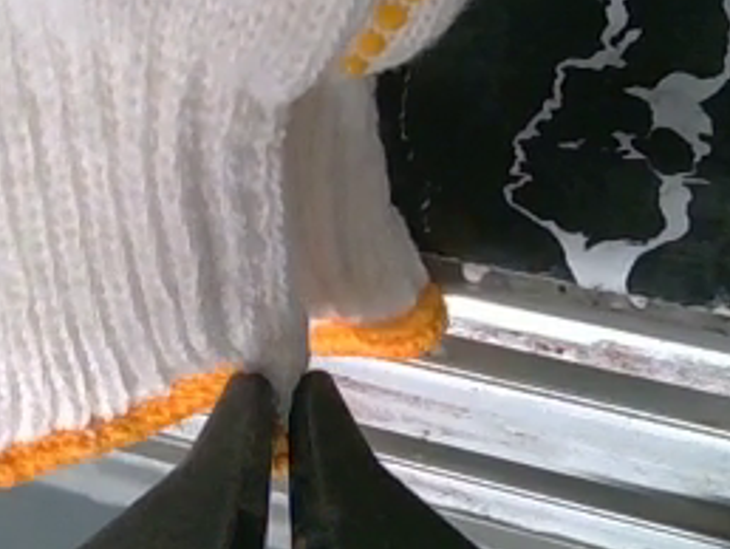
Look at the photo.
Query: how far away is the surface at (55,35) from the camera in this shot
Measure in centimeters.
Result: The camera is 11.7 cm from the surface at (55,35).
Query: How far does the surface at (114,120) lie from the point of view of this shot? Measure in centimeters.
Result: 12.2 cm.
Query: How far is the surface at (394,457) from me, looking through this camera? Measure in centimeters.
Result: About 20.4 cm.
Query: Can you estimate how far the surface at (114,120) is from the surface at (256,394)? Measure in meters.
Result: It's about 0.035 m.
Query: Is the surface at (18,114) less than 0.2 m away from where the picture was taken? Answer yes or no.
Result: yes
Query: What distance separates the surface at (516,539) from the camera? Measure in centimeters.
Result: The camera is 21.0 cm from the surface at (516,539).
